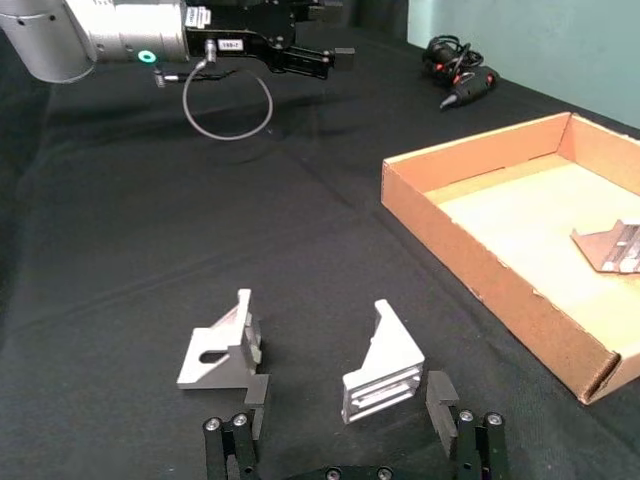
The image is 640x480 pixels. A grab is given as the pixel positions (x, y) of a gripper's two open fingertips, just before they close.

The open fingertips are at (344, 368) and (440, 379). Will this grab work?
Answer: Yes

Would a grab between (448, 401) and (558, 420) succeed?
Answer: No

